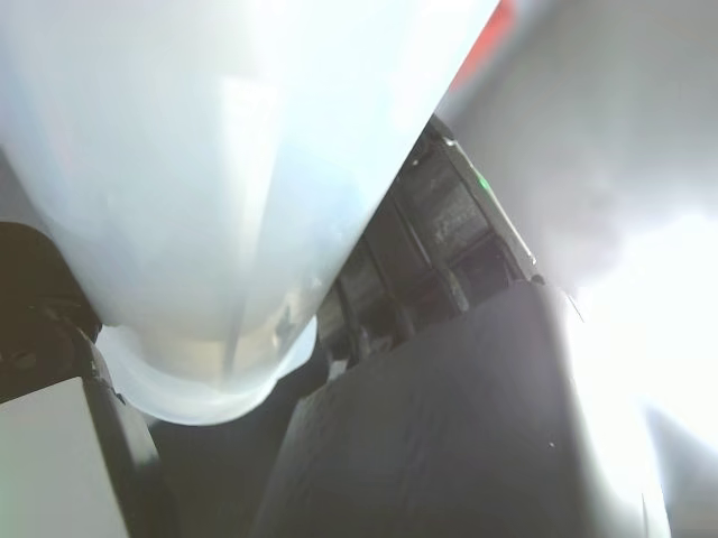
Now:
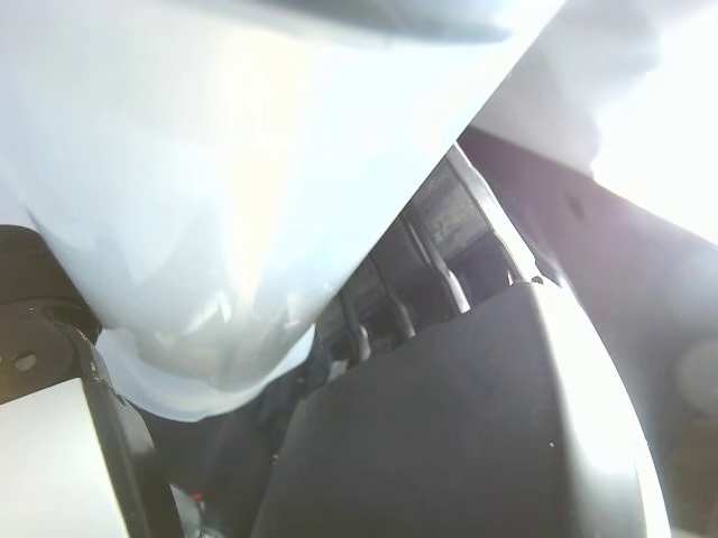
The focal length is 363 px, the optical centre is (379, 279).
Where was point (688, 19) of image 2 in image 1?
[651, 241]
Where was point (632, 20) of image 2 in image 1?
[610, 233]
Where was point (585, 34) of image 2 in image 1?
[573, 235]
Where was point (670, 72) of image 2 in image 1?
[636, 273]
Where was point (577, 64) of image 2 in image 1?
[564, 253]
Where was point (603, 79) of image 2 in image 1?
[583, 267]
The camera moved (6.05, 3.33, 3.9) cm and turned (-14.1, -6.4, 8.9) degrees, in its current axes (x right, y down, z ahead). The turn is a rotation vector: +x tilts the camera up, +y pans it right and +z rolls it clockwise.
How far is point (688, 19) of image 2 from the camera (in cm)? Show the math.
In image 1: (651, 241)
Lens distortion: too large to triangulate
Depth ≈ 27.5 cm
